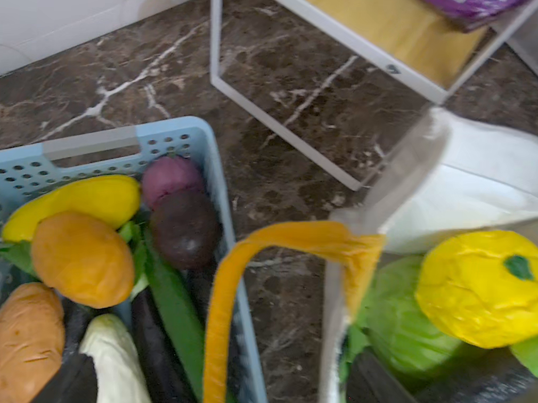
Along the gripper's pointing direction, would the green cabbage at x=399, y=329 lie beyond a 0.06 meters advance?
Yes
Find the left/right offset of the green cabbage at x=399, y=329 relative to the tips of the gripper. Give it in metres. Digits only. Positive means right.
0.134
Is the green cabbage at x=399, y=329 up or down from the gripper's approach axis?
down
